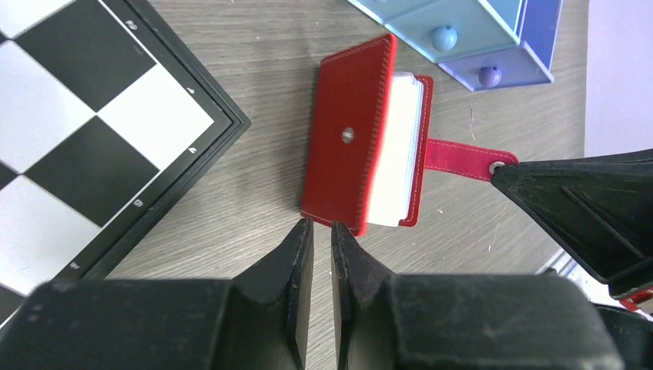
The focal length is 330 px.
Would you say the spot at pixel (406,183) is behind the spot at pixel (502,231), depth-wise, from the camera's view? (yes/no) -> no
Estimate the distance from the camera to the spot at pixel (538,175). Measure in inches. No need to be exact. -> Roughly 7 inches from the viewpoint.
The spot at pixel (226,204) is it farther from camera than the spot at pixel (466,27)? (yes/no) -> no
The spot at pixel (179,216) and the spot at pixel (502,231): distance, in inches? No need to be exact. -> It comes to 16 inches.
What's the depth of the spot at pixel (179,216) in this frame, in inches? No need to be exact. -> 7 inches, roughly.
